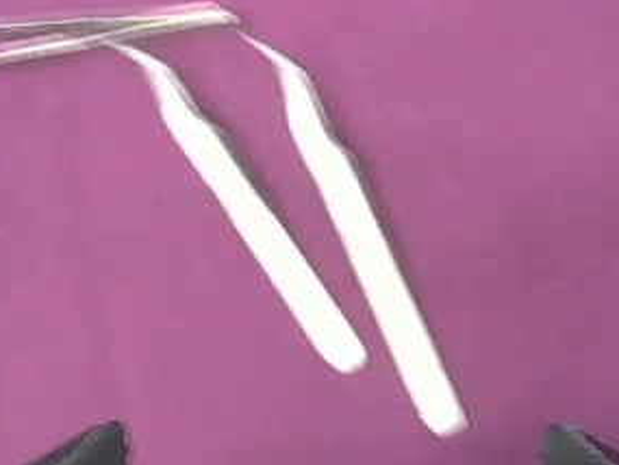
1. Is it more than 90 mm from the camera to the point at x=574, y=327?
yep
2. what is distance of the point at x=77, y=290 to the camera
Estimated at 265 mm.
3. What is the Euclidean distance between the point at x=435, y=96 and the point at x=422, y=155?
It comes to 16 mm.
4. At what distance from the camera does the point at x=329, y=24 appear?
The camera is 248 mm from the point at x=329, y=24.
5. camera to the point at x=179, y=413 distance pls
Depth: 246 mm.
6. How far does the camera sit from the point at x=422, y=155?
I'd estimate 233 mm.
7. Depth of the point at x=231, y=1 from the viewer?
It's about 261 mm away.
